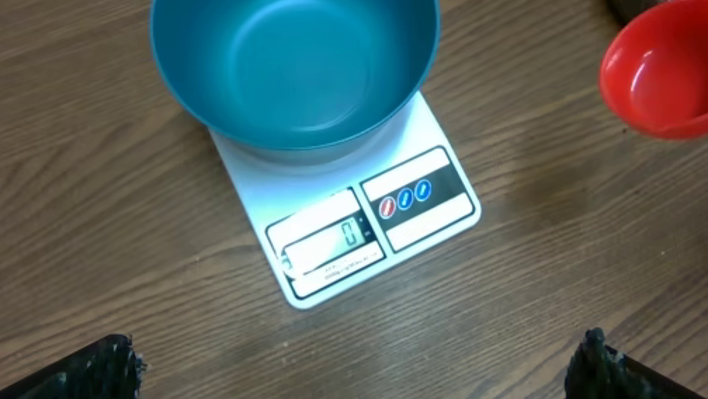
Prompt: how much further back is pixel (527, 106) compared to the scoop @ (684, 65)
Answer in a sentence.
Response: The depth of pixel (527, 106) exceeds that of the scoop @ (684, 65) by 14.9 centimeters.

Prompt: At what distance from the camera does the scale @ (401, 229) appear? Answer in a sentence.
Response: The z-distance from the camera to the scale @ (401, 229) is 32.1 centimeters.

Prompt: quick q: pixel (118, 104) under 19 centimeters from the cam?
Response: No

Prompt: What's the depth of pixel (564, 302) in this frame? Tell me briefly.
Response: By my estimate, pixel (564, 302) is 32.8 centimeters from the camera.

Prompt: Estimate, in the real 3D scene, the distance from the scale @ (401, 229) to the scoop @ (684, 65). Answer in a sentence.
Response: Going straight from the scale @ (401, 229) to the scoop @ (684, 65) covers 18.6 centimeters.

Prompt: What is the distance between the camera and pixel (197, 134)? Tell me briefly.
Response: The depth of pixel (197, 134) is 35.2 centimeters.

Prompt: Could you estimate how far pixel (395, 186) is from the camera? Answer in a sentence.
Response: Seen from the camera, pixel (395, 186) lies at a depth of 32.5 centimeters.

